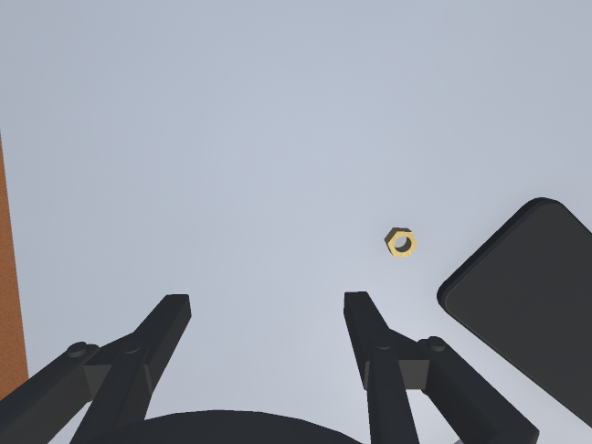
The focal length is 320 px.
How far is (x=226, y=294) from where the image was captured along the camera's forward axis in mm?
167

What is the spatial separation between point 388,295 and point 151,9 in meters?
0.171

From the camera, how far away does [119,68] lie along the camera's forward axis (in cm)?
13.5

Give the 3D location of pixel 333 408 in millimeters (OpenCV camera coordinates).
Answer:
(23, 113, 189)

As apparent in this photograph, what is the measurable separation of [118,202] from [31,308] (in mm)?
80

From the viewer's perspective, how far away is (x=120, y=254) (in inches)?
6.27

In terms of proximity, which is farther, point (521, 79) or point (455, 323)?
point (455, 323)

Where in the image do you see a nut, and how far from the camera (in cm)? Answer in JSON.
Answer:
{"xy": [404, 248], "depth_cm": 15.7}

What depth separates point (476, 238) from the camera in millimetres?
160

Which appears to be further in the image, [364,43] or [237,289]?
[237,289]

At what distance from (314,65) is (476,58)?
0.228 feet

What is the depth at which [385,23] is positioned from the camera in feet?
0.433

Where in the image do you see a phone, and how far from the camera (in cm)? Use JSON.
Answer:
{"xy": [549, 309], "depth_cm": 16.2}

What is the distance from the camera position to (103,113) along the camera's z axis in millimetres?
140

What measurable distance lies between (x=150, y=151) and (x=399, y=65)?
0.385 ft

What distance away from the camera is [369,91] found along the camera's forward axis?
0.458 feet

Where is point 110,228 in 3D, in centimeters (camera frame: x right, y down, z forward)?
(-9.2, 0.4, 15.5)

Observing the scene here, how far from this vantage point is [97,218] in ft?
0.505
